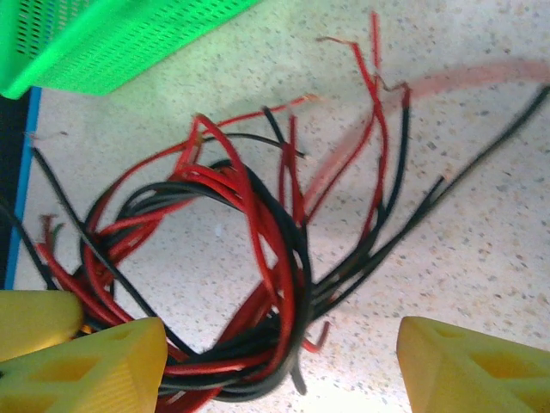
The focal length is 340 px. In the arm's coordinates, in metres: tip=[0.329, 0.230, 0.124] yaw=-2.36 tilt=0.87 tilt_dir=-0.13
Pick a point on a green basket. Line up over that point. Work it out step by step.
Green basket: at (115, 43)
Where the gripper would land: (313, 326)
Error right in the picture: about -0.200 m
Error up in the picture: about 0.210 m
Picture right, in the arm's axes = (cos(yaw), sin(yaw)) = (cos(-2.36), sin(-2.36)) = (-0.710, -0.704)
Picture up, in the arm's axes = (-sin(yaw), cos(yaw)) = (0.704, -0.710)
Move = error right * picture right + error up * picture up = -0.200 * (-0.710, -0.704) + 0.210 * (0.704, -0.710) = (0.290, -0.008) m
New position = tip + move = (0.329, 0.230) + (0.290, -0.008) = (0.619, 0.222) m
Length of the move = sqrt(0.290^2 + (-0.008)^2) = 0.290 m
Lined up before the move (within 0.02 m)? 0.290 >= 0.02, so no
